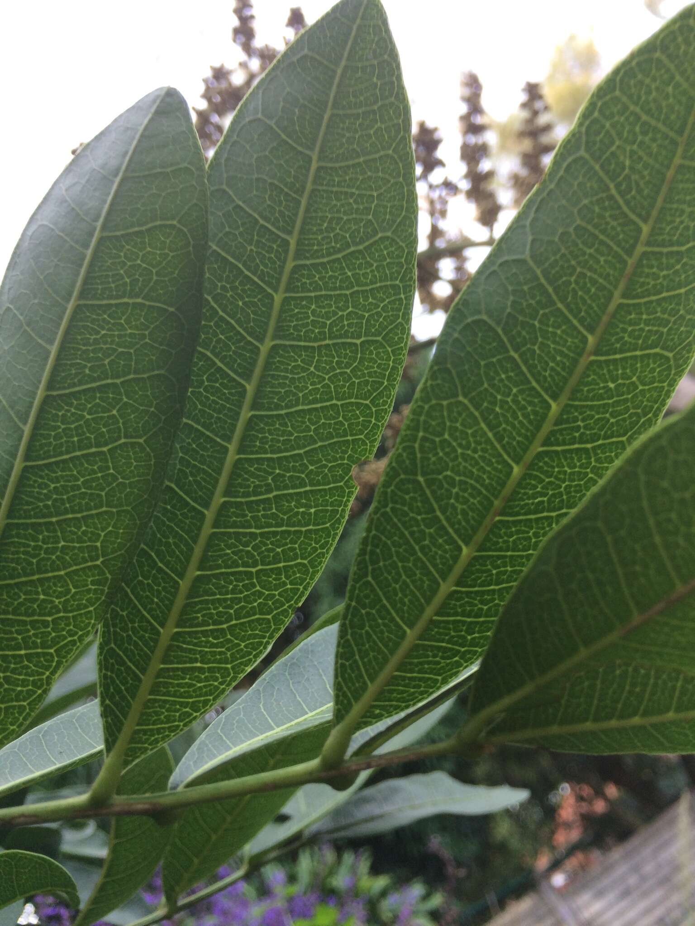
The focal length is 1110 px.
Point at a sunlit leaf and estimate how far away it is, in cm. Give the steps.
Pixel: (412, 805)
Edge pixels: (309, 831), (524, 788)
Apparent size = √((524 − 309)² + (831 − 788)²) = 219 px
Actual size ≈ 5.5 cm
Depth = focal length × actual size ÷ apparent size = 1110 × 5.5 ÷ 219 = 27.9 cm
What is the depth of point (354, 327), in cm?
15.9
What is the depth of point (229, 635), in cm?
16.4
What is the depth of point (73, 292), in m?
0.16
